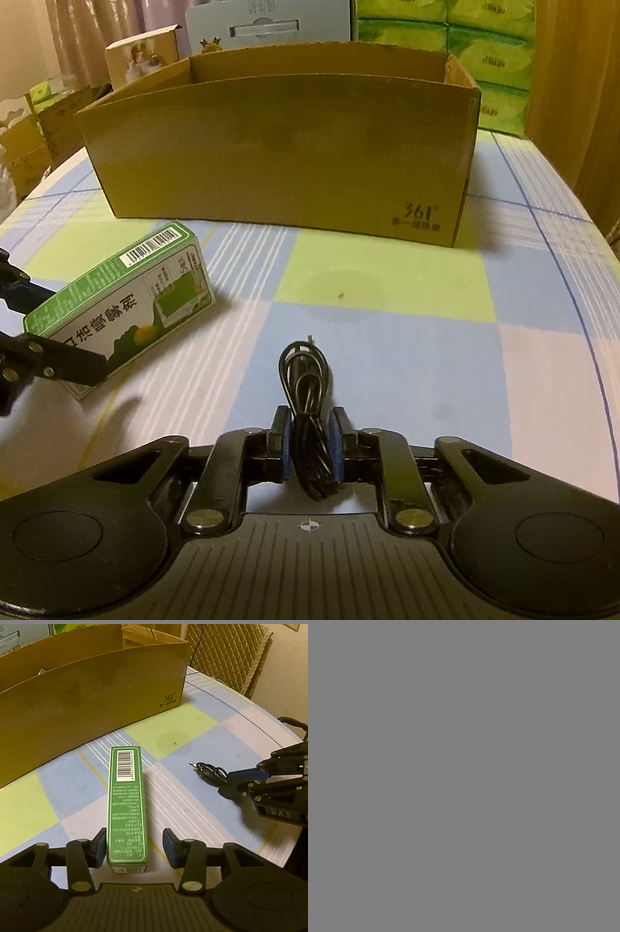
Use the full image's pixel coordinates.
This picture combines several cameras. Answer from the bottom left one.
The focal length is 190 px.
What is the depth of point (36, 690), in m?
0.160
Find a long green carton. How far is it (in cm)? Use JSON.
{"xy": [127, 802], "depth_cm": 14.6}
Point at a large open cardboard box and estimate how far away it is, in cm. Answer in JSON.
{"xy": [78, 708], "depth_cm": 21.3}
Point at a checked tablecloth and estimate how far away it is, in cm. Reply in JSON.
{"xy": [177, 738], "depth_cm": 27.5}
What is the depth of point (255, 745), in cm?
27.2
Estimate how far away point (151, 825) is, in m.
0.200
